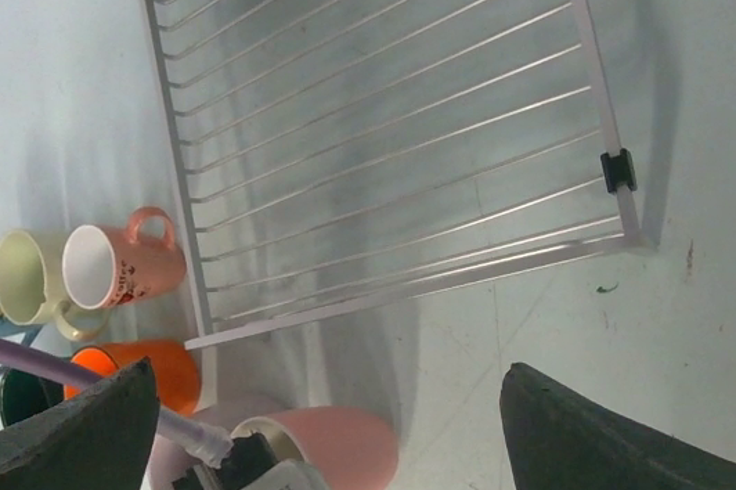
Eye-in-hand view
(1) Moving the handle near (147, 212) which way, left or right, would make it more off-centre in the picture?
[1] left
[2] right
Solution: 1
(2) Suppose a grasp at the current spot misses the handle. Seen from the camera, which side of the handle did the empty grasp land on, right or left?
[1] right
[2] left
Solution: 1
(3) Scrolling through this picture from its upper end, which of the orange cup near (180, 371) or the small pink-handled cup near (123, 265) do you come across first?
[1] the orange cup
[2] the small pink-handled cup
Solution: 2
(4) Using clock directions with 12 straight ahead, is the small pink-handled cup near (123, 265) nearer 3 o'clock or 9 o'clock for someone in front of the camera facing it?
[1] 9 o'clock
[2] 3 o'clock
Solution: 2
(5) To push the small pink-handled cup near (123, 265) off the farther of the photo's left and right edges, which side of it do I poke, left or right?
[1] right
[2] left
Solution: 2
